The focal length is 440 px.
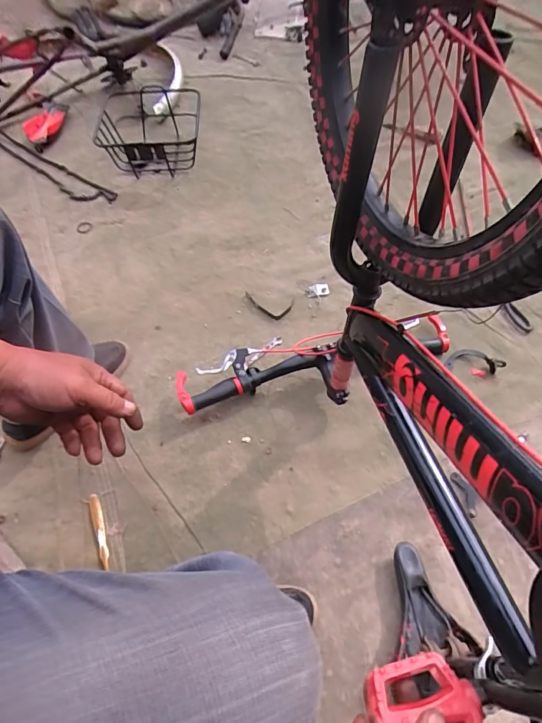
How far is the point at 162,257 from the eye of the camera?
1.07 metres

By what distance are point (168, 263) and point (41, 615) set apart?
87.0 centimetres

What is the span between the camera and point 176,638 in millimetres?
255

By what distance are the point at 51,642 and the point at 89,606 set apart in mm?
27

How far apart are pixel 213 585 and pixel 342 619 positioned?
476 mm

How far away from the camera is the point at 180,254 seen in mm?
1056

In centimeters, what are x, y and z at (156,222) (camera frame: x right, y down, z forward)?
(-28.8, -35.0, 110.3)

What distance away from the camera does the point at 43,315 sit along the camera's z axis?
657 mm

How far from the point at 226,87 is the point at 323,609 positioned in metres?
1.43

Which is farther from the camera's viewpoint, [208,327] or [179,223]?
[179,223]

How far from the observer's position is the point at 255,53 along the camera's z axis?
51.01 inches

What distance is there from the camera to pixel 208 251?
3.487 feet

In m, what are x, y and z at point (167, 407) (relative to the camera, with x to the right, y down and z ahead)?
(-0.201, 0.090, 0.851)

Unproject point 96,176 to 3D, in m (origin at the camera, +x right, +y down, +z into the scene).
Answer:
(-0.469, -0.496, 1.173)

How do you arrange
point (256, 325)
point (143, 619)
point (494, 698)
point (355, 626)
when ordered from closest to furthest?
point (143, 619)
point (494, 698)
point (355, 626)
point (256, 325)

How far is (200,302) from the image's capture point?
992mm

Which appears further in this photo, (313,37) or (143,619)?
(313,37)

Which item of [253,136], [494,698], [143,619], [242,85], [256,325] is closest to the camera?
[143,619]

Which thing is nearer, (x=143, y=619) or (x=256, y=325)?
(x=143, y=619)

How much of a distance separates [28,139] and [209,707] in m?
1.51

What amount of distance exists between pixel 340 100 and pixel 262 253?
56.0 cm

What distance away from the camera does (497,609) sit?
1.434 feet

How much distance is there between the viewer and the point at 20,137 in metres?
1.29
